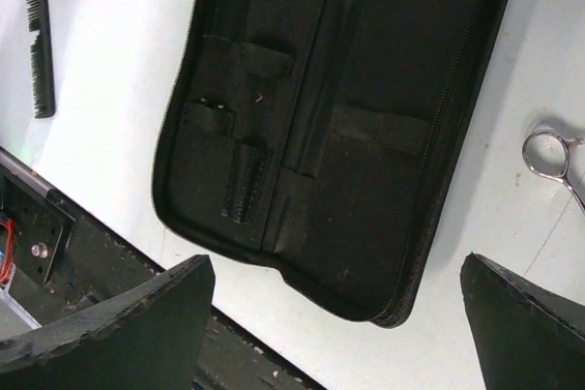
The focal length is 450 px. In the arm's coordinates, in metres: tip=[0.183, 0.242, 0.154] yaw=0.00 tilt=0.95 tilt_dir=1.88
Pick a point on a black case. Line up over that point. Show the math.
Black case: pixel (339, 50)
Spot straight below the gripper: (408, 245)
Error right in the image ≈ -0.050 m
Error up in the image ≈ 0.121 m
Image right, in the arm's axes = (cos(yaw), sin(yaw)) = (cos(0.00), sin(0.00)) = (1.000, 0.000)
Image up, in the arm's axes = (-sin(yaw), cos(yaw)) = (0.000, 1.000)
Move = error right × image right + error up × image up = -0.050 × (1.000, 0.000) + 0.121 × (0.000, 1.000) = (-0.050, 0.121) m
Target = tip + move = (0.183, 0.242) + (-0.050, 0.121) = (0.133, 0.363) m
Distance to move = √((-0.050)² + 0.121²) = 0.131 m
Lined up before moving (within 0.02 m)? 0.131 ≥ 0.02, so no
